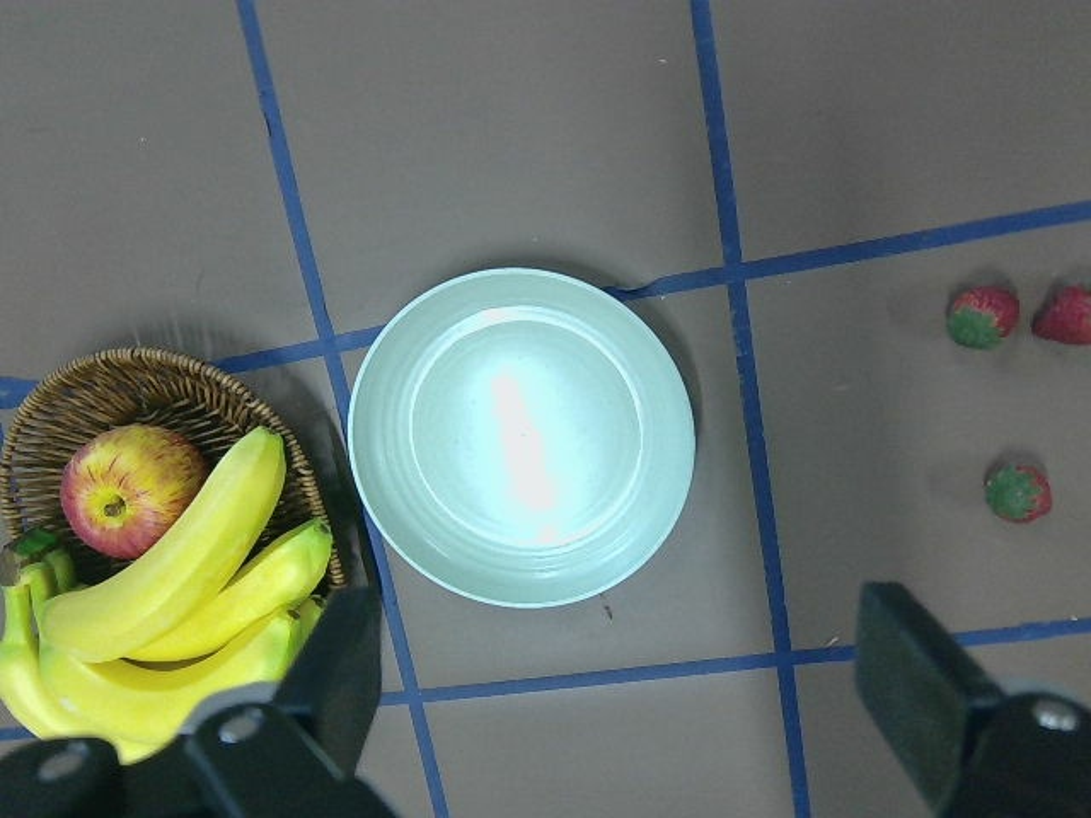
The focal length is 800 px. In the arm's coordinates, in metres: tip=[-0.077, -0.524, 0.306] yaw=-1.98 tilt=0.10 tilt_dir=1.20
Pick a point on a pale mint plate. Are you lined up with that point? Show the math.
Pale mint plate: at (520, 416)
Spot straight below the gripper: (641, 367)
Offset right in the picture ≈ -0.070 m
Offset up in the picture ≈ -0.030 m
Picture right, in the arm's axes = (cos(yaw), sin(yaw)) = (cos(-1.98), sin(-1.98)) = (-0.398, -0.917)
Picture up, in the arm's axes = (-sin(yaw), cos(yaw)) = (0.917, -0.398)
Move = offset right * picture right + offset up * picture up = -0.070 * (-0.398, -0.917) + (-0.030) * (0.917, -0.398) = (0.000, 0.076) m
Goal = tip + move = (-0.077, -0.524) + (0.000, 0.076) = (-0.077, -0.448) m
Distance to move = sqrt(0.000^2 + 0.076^2) = 0.076 m
Lined up (within 0.02 m)? 0.076 >= 0.02, so no
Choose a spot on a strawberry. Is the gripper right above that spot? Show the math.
Strawberry: at (982, 316)
Spot straight below the gripper: (641, 367)
Offset right in the picture ≈ 0.170 m
Offset up in the picture ≈ 0.029 m
Picture right, in the arm's axes = (cos(yaw), sin(yaw)) = (cos(-1.98), sin(-1.98)) = (-0.398, -0.917)
Picture up, in the arm's axes = (-sin(yaw), cos(yaw)) = (0.917, -0.398)
Move = offset right * picture right + offset up * picture up = 0.170 * (-0.398, -0.917) + 0.029 * (0.917, -0.398) = (-0.041, -0.167) m
Goal = tip + move = (-0.077, -0.524) + (-0.041, -0.167) = (-0.118, -0.691) m
Distance to move = sqrt((-0.041)^2 + (-0.167)^2) = 0.172 m
Lined up (within 0.02 m)? 0.172 >= 0.02, so no
